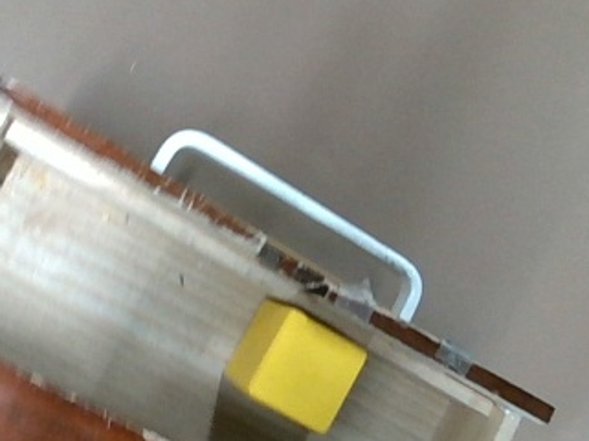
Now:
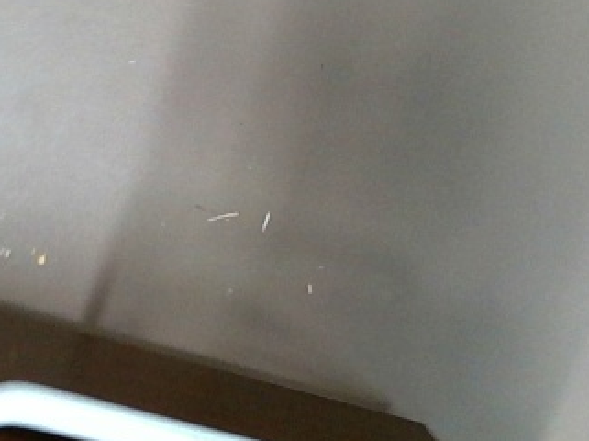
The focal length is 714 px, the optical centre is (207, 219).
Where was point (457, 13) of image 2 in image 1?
[400, 153]
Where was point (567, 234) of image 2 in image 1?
[458, 326]
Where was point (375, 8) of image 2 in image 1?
[346, 137]
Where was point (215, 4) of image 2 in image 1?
[241, 110]
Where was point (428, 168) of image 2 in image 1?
[366, 256]
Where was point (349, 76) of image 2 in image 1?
[322, 179]
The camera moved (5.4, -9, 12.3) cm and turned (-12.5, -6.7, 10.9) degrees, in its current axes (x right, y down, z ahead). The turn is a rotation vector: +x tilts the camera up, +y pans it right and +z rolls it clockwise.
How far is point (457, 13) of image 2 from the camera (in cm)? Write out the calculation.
In image 1: (400, 153)
Lens distortion: small
Corrected for the turn = (400, 153) rotated by (12.5, 6.7, -10.9) degrees = (472, -63)
Parallax in y = -63 - 13 = -76 px
Pixels from centre = -63 - 219 = -282 px
Depth = (focal length × move down - pixels from centre × move ahead) / parallax = (714 × (-9) - (-282) × 12.3) / (-76) = (-6426 - (-3468.6)) / (-76) = -2957.4 / (-76) = 38.9 cm
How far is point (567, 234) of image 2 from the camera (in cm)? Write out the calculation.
In image 1: (458, 326)
Lens distortion: small
Corrected for the turn = (458, 326) rotated by (12.5, 6.7, -10.9) degrees = (557, 112)
Parallax in y = 112 - 234 = -122 px
Pixels from centre = 112 - 219 = -107 px
Depth = (focal length × move down - pixels from centre × move ahead) / parallax = (714 × (-9) - (-107) × 12.3) / (-122) = (-6426 - (-1316.1)) / (-122) = -5109.9 / (-122) = 41.9 cm
